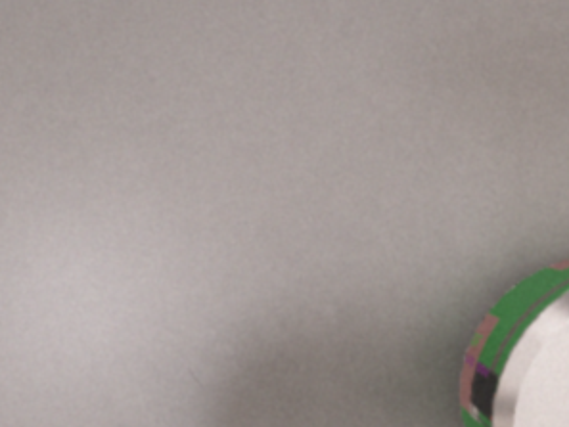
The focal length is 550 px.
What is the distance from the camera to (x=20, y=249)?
0.559 ft

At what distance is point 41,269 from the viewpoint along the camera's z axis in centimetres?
17.1

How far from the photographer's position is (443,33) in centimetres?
17.6

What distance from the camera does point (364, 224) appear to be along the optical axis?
0.573 ft
